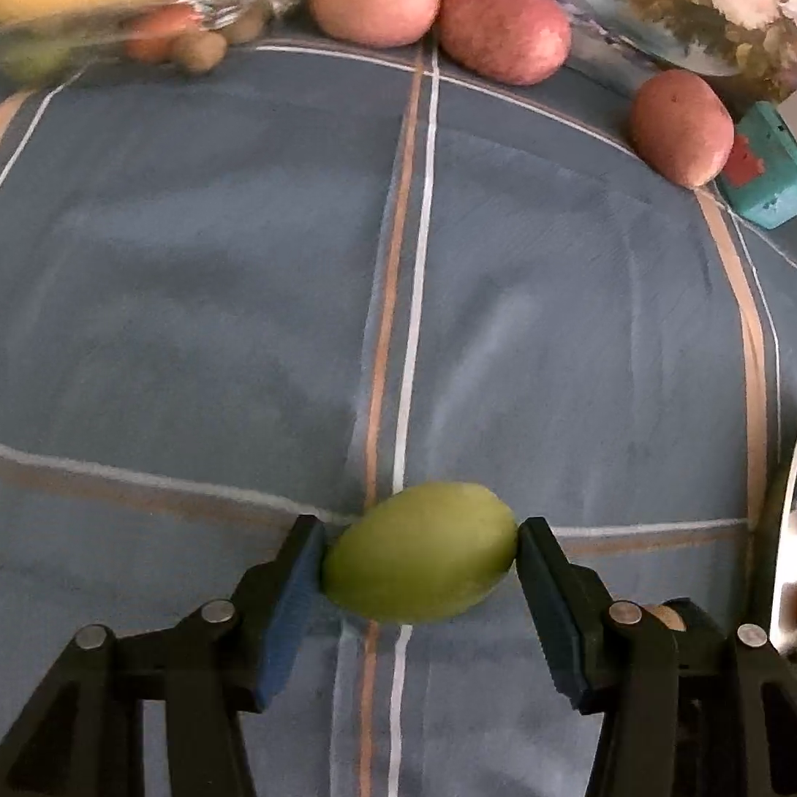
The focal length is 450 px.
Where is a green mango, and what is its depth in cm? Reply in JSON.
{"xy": [426, 553], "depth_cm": 10.0}
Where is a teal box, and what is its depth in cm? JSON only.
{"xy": [767, 180], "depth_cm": 22.4}
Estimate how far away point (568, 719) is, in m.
0.13
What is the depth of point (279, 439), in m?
0.13
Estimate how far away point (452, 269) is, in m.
0.16
